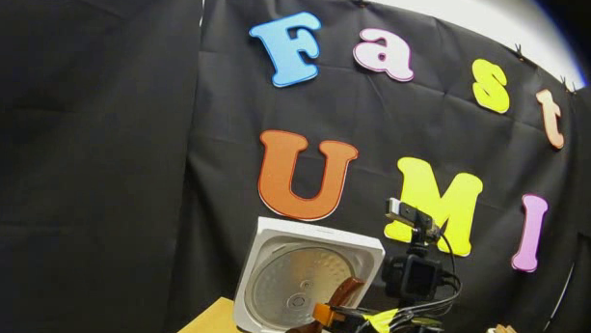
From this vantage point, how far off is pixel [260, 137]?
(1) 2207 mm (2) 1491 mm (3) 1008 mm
(3) 1008 mm
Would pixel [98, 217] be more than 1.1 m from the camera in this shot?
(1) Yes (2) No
(2) No
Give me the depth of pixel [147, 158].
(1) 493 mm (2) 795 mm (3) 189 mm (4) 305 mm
(2) 795 mm
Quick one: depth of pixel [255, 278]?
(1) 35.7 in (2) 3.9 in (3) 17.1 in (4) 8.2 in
(3) 17.1 in
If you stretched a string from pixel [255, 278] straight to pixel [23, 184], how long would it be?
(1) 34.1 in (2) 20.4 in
(2) 20.4 in
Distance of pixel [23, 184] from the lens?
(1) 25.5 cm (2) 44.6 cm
(2) 44.6 cm
